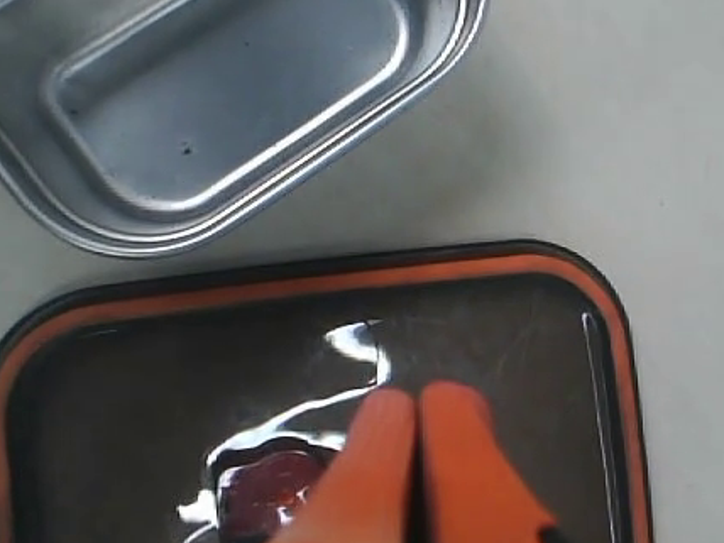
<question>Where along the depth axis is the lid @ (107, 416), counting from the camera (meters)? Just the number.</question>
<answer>0.29</answer>
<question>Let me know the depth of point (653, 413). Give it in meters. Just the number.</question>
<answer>0.31</answer>
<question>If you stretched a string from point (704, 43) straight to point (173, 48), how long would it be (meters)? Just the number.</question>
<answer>0.20</answer>
